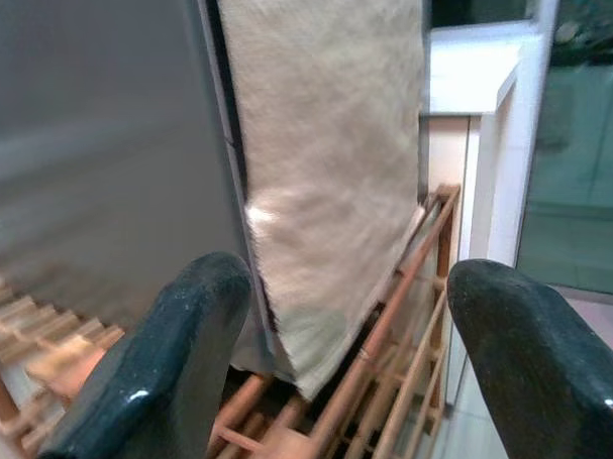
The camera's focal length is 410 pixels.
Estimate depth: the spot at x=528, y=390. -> Roughly 6.7 centimeters
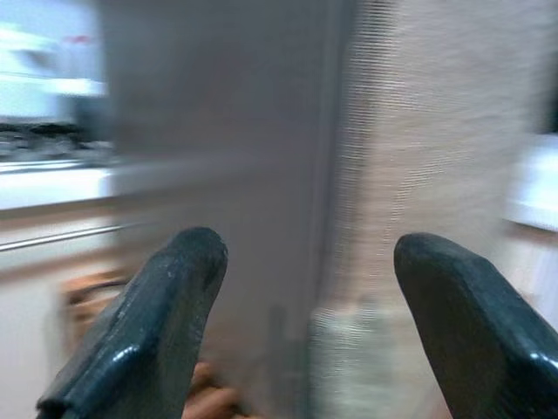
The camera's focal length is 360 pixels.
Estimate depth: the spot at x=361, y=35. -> Roughly 18.6 centimeters
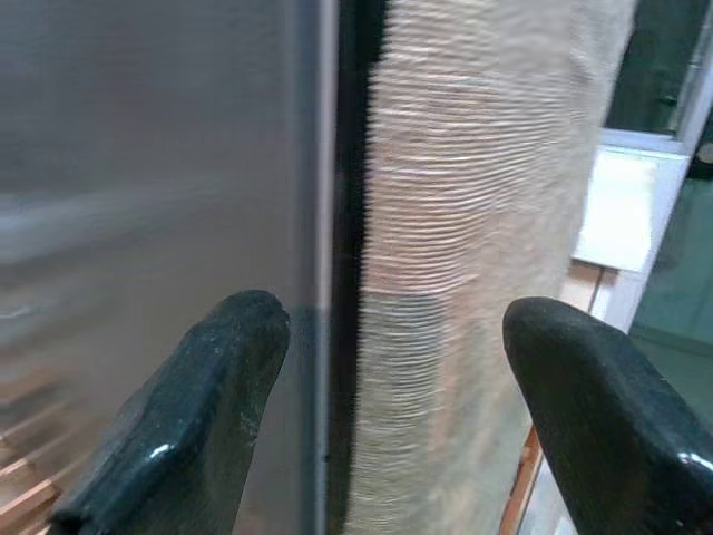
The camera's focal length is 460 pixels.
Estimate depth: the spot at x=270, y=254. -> Roughly 14.4 centimeters
